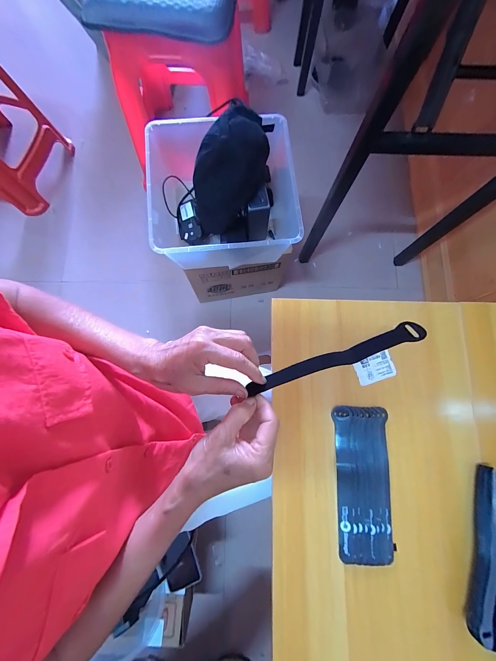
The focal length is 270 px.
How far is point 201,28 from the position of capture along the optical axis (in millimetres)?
587

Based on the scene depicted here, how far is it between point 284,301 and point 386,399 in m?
0.209

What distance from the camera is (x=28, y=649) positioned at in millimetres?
168

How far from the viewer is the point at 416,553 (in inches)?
14.43

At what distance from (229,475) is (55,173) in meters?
1.262

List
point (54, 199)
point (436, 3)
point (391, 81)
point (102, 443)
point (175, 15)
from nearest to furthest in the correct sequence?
point (102, 443) < point (436, 3) < point (391, 81) < point (175, 15) < point (54, 199)

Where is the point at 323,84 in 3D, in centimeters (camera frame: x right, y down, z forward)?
(31.4, -102.4, 110.3)

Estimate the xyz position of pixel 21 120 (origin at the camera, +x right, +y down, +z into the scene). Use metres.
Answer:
(-0.901, -0.837, 1.057)

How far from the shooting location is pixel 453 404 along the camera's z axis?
1.269ft

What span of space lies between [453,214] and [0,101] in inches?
60.58

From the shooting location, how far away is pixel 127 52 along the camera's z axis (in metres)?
0.652

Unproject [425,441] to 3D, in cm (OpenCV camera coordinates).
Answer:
(25.7, 16.0, 38.5)

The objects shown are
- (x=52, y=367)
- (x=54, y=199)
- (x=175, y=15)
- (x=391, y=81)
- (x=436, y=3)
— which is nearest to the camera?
(x=52, y=367)

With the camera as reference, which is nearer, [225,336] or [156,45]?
[225,336]

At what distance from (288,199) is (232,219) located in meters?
0.173

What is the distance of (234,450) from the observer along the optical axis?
24.7cm

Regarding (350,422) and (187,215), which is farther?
(187,215)

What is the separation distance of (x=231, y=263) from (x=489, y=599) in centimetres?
67.1

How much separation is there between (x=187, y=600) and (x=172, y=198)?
1.042m

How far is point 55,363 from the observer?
218 mm

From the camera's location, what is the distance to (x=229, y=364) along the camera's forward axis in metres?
0.258

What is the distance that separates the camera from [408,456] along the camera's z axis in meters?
0.385

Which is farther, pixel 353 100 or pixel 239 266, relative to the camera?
pixel 353 100
